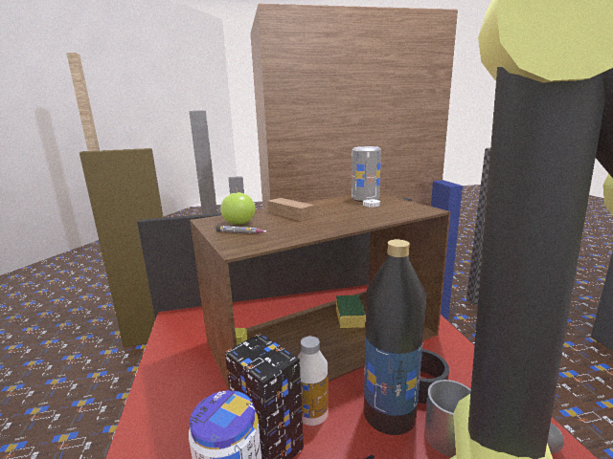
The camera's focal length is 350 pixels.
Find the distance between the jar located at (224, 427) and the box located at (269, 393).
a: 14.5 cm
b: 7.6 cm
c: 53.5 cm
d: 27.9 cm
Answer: b
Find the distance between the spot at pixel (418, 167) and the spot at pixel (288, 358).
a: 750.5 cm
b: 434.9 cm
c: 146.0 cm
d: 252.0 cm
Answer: c
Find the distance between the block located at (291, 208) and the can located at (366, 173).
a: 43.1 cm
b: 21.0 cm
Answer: b
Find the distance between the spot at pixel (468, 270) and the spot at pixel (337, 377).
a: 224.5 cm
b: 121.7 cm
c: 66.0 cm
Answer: a
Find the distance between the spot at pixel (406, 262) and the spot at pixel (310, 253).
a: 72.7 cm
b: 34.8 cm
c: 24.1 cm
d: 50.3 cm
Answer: d
